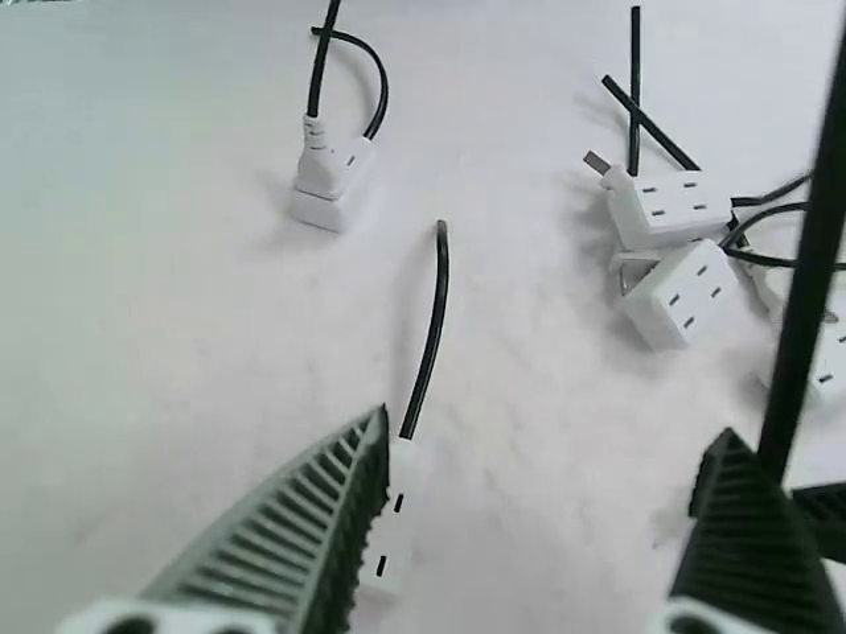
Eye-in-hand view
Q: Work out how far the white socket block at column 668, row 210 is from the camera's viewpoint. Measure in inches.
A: 10.3
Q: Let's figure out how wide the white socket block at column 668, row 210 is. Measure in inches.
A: 1.2
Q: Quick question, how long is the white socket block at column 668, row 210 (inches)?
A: 2.1
